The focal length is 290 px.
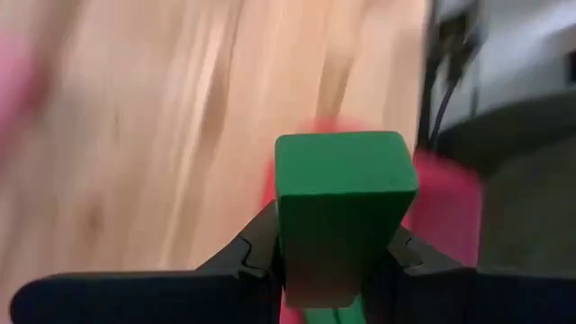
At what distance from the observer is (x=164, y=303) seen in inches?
1.38

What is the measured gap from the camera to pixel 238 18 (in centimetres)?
23.7

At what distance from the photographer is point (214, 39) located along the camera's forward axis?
22.6cm

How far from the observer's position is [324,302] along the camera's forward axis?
98mm

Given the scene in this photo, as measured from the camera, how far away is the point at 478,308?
40mm

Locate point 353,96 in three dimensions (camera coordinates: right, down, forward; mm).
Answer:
(63, -67, 290)

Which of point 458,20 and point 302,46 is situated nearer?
point 302,46

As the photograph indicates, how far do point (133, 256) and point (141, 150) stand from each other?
2.73 inches

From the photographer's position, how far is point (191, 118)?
213 mm

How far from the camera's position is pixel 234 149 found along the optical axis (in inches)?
8.95

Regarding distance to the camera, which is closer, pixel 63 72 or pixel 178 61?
pixel 63 72

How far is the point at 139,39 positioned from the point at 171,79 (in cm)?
3.3

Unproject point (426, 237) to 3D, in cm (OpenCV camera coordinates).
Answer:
(13.5, 7.2, 28.6)

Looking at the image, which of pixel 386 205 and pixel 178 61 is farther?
pixel 178 61

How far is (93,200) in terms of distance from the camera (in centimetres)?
18.1

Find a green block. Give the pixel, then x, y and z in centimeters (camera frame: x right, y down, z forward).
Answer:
[345,211], at (1.1, 0.9, 5.8)

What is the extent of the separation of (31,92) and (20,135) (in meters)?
0.03

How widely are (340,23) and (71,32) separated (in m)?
0.22
